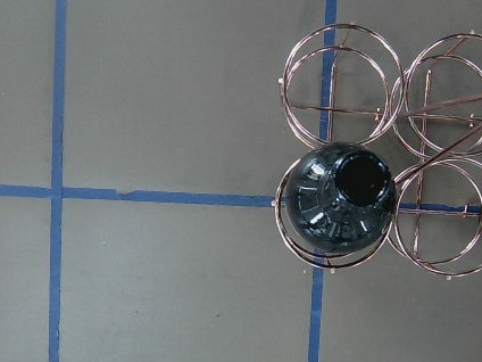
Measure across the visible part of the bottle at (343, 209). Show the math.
Physical size ≈ 6.7 cm
Edge pixels: (328, 145), (353, 250)
Size in pixels = sqrt((353 - 328)^2 + (250 - 145)^2) = 108 px
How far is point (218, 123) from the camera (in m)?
0.482
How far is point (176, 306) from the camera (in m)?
0.494
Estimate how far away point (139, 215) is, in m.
0.486
